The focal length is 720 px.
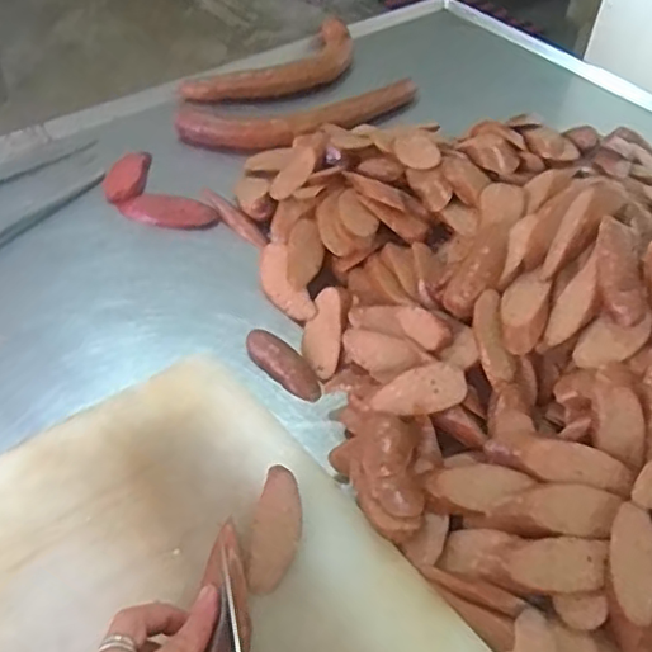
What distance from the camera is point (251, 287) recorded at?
0.690m

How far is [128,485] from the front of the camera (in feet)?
1.630

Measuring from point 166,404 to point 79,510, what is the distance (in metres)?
0.101

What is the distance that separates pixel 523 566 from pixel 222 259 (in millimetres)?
408

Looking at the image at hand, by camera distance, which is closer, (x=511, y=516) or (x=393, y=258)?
(x=511, y=516)

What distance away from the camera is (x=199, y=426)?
53.3 cm

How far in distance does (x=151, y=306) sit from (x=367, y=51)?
25.16 inches

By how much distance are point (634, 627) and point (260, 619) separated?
235 millimetres

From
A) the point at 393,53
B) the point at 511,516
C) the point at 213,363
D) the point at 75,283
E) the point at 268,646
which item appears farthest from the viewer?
the point at 393,53

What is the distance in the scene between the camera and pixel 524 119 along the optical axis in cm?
71.6

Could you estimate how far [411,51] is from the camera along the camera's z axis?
1141 mm

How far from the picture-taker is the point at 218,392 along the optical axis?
0.555 meters

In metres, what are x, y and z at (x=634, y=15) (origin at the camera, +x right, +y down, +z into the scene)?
(1.005, -1.009, 2.310)

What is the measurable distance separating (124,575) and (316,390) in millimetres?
211

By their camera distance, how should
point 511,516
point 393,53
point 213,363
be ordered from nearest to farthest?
point 511,516 → point 213,363 → point 393,53

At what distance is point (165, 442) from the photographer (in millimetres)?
523

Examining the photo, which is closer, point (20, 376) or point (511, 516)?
point (511, 516)

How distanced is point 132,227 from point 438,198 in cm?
31.0

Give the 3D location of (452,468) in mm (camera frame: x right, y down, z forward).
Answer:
(88, 99, 497)

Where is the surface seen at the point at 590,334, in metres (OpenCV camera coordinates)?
(0.190, 0.006, 0.512)

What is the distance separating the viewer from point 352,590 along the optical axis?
457 millimetres

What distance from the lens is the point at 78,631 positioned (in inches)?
16.96

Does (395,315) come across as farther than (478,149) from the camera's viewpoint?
No
